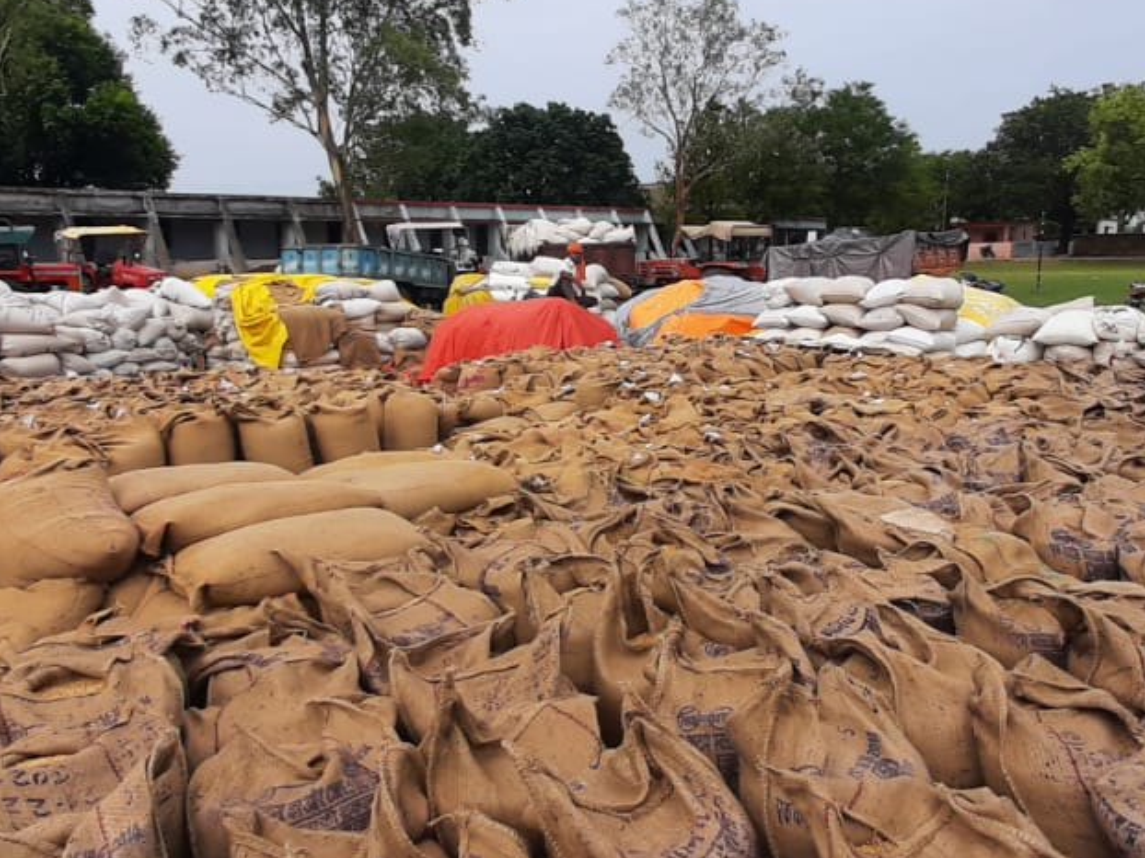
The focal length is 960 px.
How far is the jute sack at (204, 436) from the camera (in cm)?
442.2
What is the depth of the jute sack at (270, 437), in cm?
453.1
